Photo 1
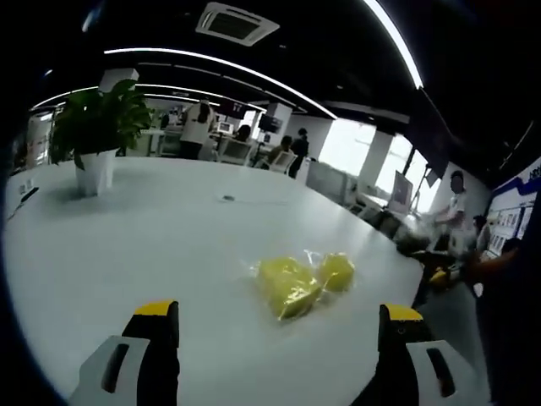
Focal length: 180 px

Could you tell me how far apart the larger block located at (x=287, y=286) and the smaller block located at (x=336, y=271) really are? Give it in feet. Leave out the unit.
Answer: 0.4
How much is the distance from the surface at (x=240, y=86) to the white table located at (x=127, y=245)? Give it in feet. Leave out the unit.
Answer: 20.7
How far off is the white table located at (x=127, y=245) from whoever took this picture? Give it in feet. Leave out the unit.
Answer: 0.8
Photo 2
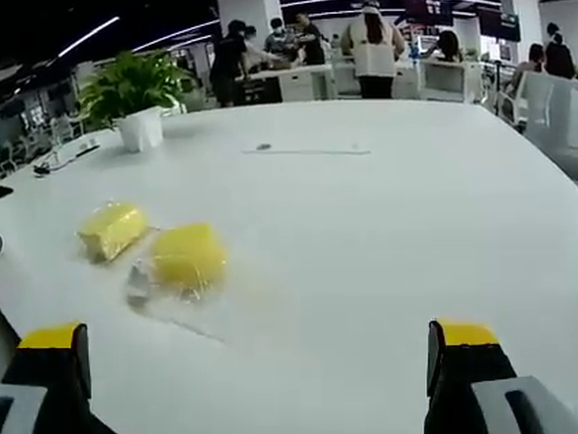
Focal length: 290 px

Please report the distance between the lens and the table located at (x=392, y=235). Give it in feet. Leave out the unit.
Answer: 1.1
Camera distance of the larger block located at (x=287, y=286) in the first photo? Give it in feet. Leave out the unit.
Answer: 0.8
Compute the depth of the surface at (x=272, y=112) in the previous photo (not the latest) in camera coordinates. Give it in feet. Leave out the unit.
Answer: 18.1
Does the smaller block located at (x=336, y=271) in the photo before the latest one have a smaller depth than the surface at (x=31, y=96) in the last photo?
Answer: Yep.
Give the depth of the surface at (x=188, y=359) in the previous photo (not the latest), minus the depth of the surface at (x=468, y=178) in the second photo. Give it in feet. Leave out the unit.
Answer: -0.9
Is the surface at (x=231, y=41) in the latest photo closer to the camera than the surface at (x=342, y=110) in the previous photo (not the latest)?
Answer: Yep.
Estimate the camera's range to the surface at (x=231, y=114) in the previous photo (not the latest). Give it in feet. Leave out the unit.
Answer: 9.2
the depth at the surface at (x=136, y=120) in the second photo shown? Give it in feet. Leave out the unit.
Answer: 2.4
